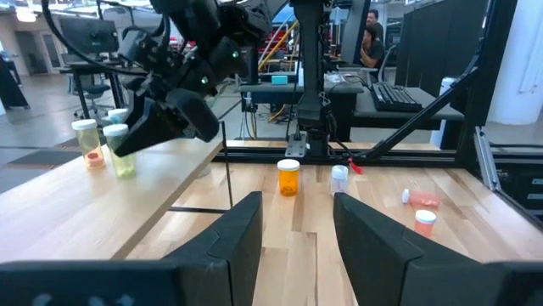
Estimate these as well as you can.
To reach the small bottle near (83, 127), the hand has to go left.
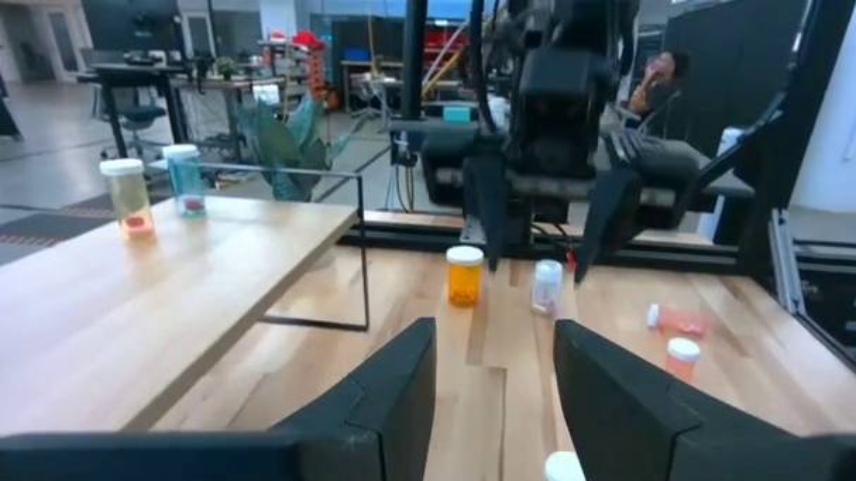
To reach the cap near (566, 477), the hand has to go right.
